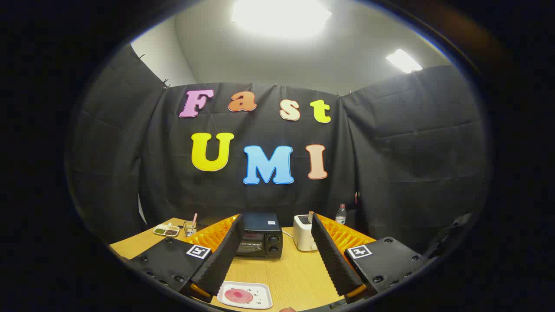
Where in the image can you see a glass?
(189, 226)

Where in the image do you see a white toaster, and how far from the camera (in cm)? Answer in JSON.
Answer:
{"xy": [303, 232], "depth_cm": 51.0}

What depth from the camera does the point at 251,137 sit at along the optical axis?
963mm

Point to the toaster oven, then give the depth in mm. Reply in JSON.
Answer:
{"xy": [260, 237], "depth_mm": 432}

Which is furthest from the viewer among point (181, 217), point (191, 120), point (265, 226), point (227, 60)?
point (227, 60)

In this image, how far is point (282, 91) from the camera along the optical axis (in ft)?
3.605

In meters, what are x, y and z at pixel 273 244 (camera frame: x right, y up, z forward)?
(-0.030, -0.364, 0.419)

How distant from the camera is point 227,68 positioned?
119.8 centimetres

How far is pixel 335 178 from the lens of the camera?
3.406 feet

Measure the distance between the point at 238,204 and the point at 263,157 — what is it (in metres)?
0.412

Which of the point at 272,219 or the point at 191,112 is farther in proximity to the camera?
the point at 191,112

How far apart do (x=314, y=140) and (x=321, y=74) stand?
38.53 inches

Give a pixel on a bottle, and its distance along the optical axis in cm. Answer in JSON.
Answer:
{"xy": [341, 214], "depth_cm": 66.1}

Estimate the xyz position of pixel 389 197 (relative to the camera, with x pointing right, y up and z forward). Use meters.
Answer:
(0.690, -0.287, 0.658)

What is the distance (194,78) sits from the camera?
49.48 inches

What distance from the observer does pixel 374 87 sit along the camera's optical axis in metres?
0.828

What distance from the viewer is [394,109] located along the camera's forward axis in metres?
0.674

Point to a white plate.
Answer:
(245, 295)

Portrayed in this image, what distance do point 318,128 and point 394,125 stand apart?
0.624m

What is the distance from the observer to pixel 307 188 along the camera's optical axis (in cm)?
99.3

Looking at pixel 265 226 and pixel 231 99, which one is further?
pixel 231 99

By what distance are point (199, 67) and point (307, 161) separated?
1783mm
